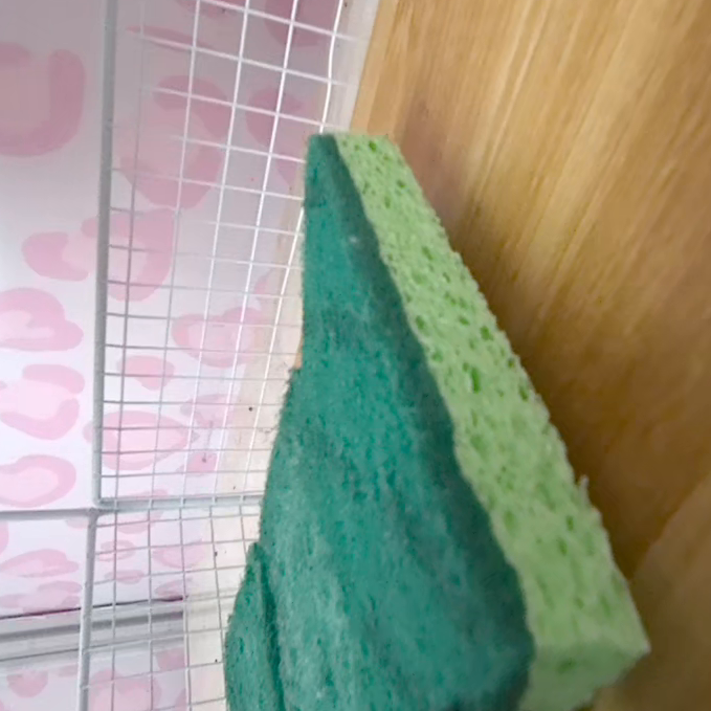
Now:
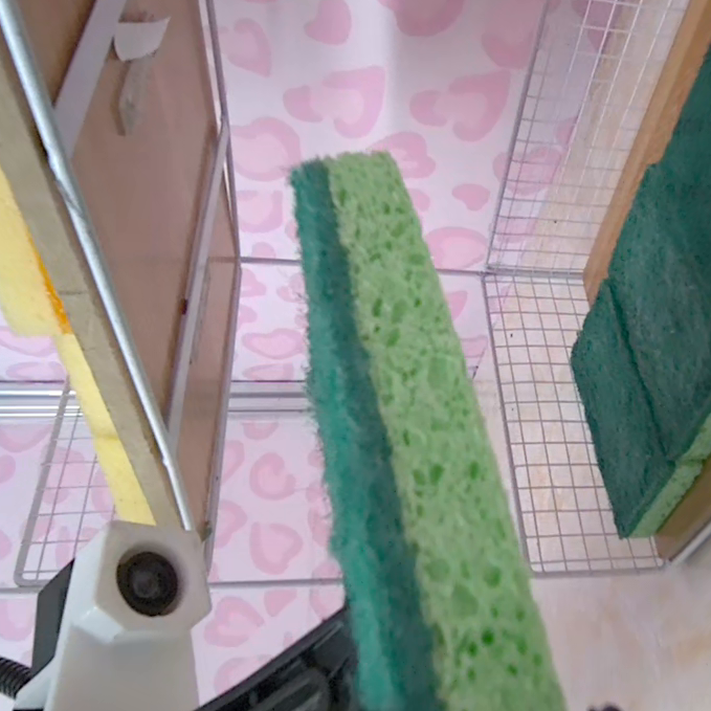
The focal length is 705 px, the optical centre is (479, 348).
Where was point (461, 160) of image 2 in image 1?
[120, 327]
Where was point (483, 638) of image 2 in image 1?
moved
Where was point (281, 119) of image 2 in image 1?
out of view
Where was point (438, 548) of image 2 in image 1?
out of view
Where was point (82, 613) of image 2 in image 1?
out of view
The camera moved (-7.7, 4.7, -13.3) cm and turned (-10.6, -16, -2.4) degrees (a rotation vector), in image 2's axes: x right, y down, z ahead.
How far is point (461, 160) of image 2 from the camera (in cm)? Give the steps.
In image 1: (120, 327)
Lens distortion: small, but non-square pixels can throw off triangulation
Depth by eye ≈ 60.8 cm
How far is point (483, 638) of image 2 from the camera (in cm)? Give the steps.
In image 1: it moved, so can't triangulate
Depth by eye ≈ 8.8 cm
